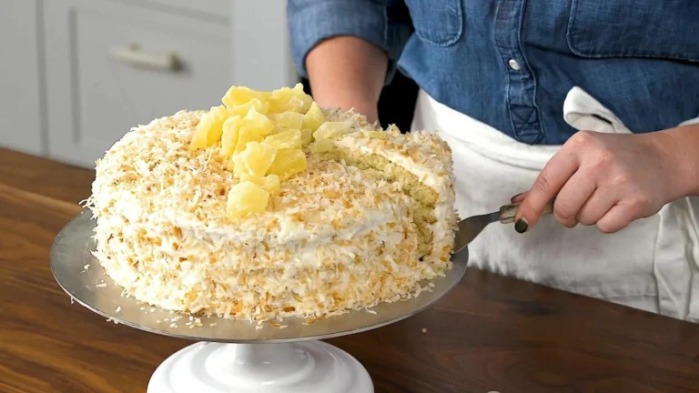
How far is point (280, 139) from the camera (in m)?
0.981
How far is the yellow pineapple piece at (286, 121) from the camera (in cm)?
103.4
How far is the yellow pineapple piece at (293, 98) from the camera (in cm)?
109.2
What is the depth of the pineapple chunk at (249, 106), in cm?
101.9
